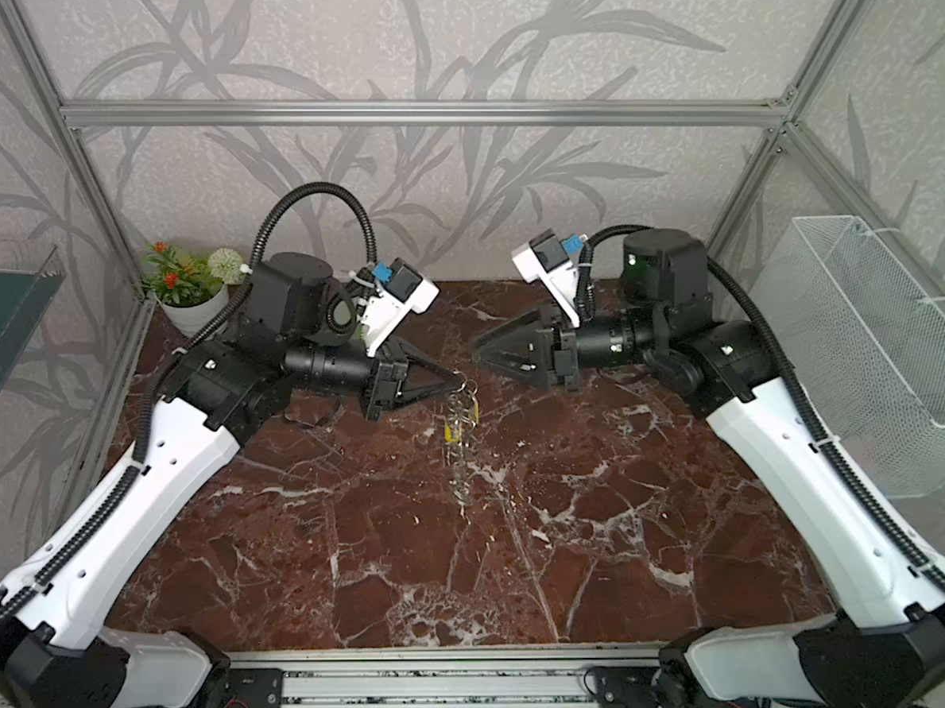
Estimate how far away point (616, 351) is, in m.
0.561
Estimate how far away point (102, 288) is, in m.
1.142
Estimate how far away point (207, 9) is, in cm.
85.8
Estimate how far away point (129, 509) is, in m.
0.424
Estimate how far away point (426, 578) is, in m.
0.856
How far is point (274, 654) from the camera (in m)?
0.798
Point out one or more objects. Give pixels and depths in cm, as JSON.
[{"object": "white wire mesh basket", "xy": [911, 400], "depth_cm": 62.2}]
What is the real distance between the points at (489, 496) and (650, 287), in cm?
51.3
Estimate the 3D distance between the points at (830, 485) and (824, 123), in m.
0.745
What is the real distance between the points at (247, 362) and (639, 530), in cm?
69.9
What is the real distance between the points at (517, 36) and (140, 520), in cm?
84.1
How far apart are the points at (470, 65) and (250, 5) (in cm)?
34.1
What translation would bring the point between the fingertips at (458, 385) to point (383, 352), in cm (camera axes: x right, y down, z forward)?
-7.6, -3.6, -5.7
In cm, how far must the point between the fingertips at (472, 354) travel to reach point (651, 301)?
17.7
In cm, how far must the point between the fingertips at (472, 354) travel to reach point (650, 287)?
18.1
